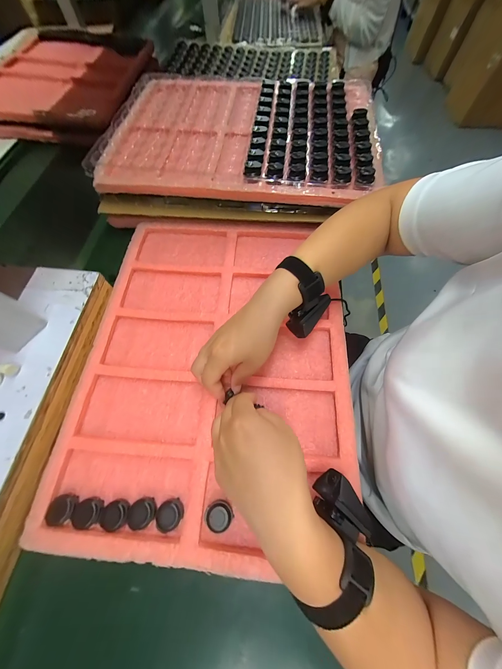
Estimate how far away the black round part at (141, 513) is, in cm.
26.8
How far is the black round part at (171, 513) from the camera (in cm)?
26.7
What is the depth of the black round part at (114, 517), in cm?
26.9
